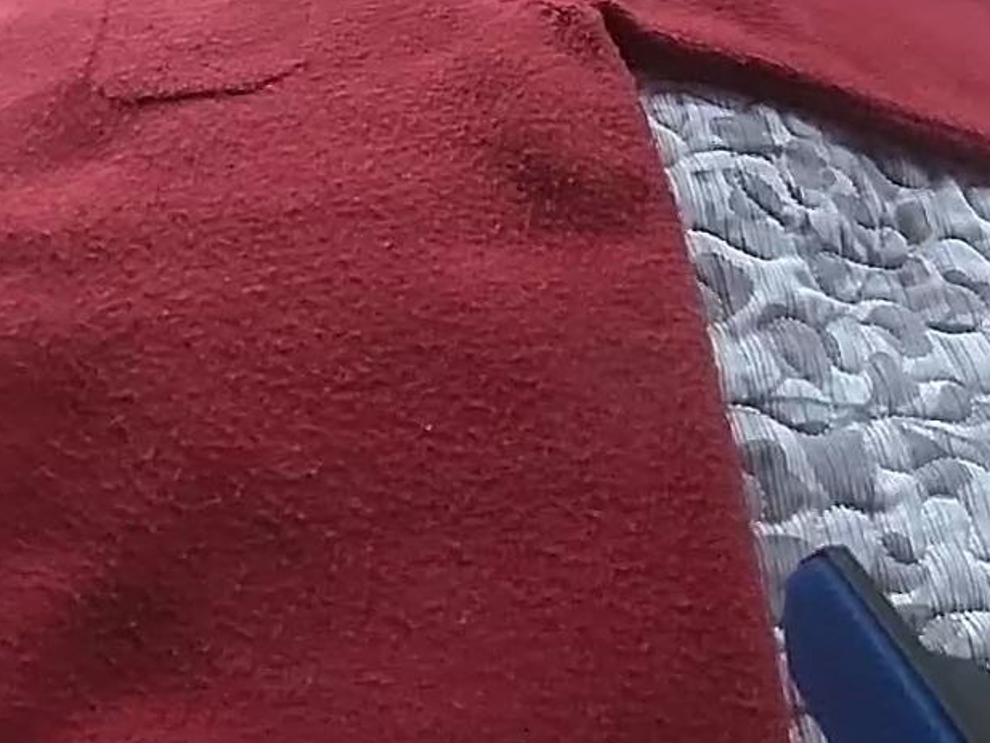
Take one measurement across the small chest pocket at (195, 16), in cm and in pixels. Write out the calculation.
Physical size ≈ 8.6 cm
Edge pixels: (100, 25), (313, 6)
Size in the image = sqrt((313 - 100)^2 + (25 - 6)^2) = 214 px
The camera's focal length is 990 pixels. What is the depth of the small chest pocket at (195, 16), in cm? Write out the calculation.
Distance from the camera = focal length * physical size / size in the image = 990 * 8.6 / 214 = 39.8 cm
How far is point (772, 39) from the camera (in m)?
0.339
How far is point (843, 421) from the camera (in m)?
0.258
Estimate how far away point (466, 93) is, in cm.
32.6
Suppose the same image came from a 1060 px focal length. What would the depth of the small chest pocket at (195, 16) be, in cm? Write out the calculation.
Distance from the camera = focal length * physical size / size in the image = 1060 * 8.6 / 214 = 42.6 cm
